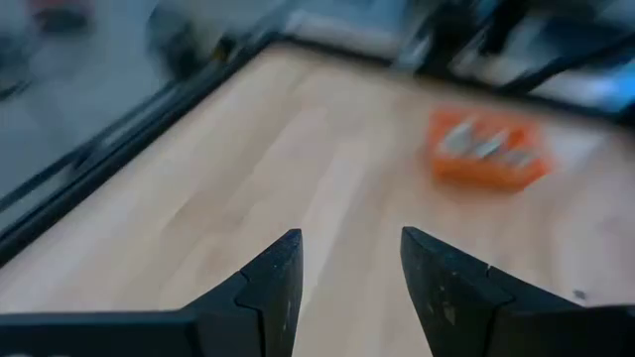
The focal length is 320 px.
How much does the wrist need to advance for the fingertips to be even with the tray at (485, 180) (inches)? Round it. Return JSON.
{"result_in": 13}

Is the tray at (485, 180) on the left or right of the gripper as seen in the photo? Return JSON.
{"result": "right"}

